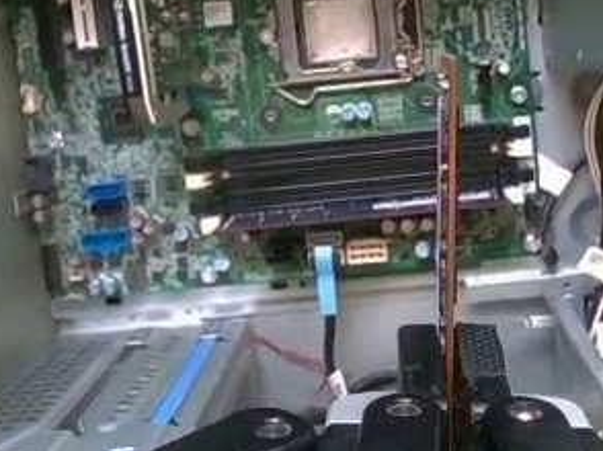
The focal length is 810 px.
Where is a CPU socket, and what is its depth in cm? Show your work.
Location: (345, 27)
Endpoints: (278, 33), (420, 24)
Size in pixels = √((420 − 278)² + (33 − 24)²) = 142 px
Real size ≈ 6.6 cm
Depth = focal length × real size / size in pixels = 810 × 6.6 / 142 = 37.6 cm
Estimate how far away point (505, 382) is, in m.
0.137
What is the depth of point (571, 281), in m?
0.398
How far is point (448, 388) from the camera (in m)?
0.138
